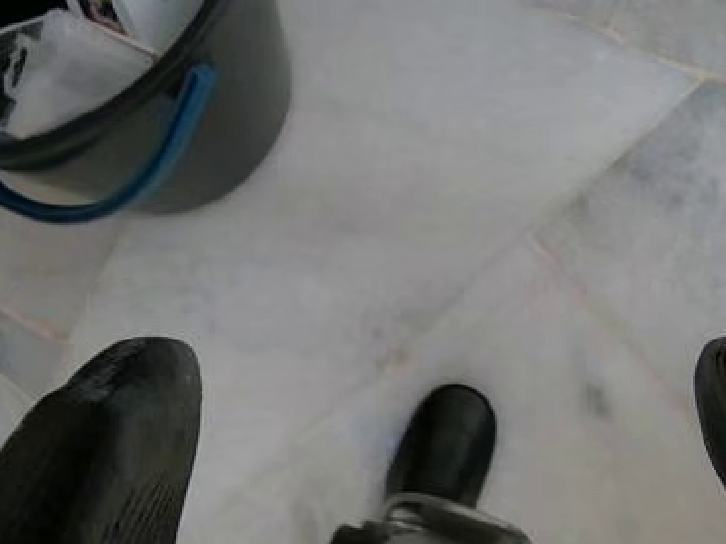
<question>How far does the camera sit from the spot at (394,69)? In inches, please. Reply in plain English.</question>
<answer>Its depth is about 26.5 inches.</answer>
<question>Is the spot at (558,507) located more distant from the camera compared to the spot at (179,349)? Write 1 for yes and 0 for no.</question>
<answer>1</answer>
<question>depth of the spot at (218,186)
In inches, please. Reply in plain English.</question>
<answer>It's 25.8 inches away.</answer>
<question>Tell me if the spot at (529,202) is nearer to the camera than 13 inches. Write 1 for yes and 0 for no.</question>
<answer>0</answer>
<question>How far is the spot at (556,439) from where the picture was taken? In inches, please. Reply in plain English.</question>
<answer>Roughly 24.4 inches.</answer>
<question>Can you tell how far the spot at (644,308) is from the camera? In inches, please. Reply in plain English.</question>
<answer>Roughly 24.8 inches from the viewpoint.</answer>
